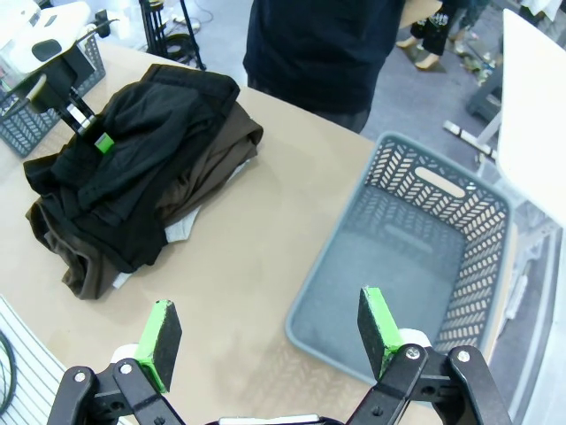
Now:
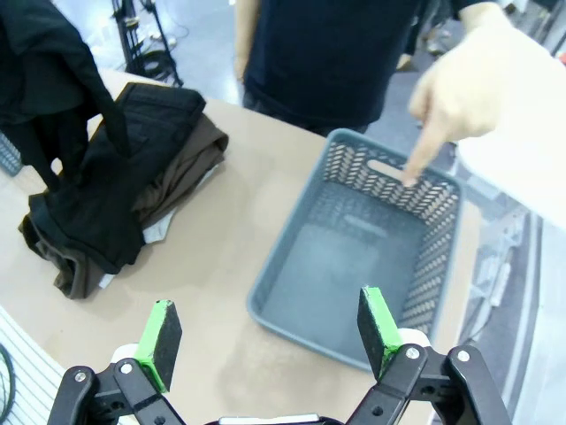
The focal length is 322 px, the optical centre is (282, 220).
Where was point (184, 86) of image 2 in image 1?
[207, 72]
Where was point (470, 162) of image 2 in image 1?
[509, 174]
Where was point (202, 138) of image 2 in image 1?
[235, 130]
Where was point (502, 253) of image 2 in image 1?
[521, 265]
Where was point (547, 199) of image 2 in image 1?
out of view
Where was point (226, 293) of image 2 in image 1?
[254, 303]
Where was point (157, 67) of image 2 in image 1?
[180, 51]
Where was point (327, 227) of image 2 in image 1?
[366, 237]
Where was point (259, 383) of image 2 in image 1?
[285, 402]
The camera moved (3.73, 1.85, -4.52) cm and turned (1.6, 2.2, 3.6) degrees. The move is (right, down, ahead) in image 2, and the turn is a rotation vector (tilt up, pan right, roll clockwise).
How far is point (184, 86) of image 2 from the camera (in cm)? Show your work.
In image 1: (207, 72)
Lens distortion: too large to triangulate
Depth: about 189.0 cm
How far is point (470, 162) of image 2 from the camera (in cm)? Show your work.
In image 1: (509, 174)
Lens distortion: too large to triangulate
Depth: about 62.9 cm
